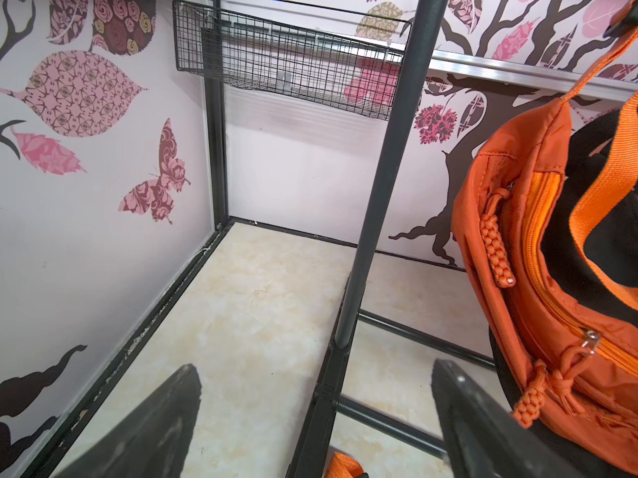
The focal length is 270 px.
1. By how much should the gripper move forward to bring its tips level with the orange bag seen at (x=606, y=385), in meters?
Around 0.068 m to go.
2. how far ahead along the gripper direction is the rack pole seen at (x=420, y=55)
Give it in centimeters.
18.7 cm forward.
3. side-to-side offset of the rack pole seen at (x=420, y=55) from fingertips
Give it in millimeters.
Close to 86 mm to the right.
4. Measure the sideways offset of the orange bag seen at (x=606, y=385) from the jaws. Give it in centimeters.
Close to 22.3 cm to the right.
